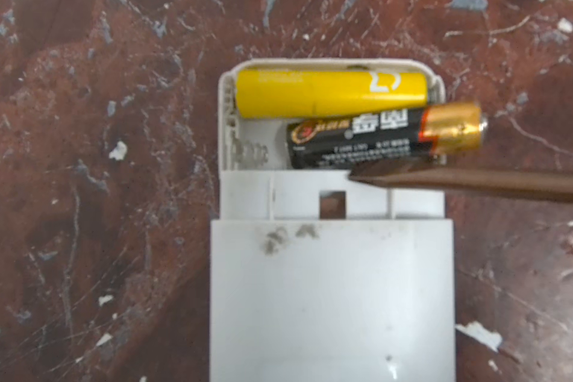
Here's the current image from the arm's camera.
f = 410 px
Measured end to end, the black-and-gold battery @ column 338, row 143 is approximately 4 cm.
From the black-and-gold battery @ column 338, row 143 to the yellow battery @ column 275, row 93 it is 2 cm.
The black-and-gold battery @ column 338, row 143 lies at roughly 9 cm from the camera.
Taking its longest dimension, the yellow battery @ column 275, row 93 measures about 4 cm.
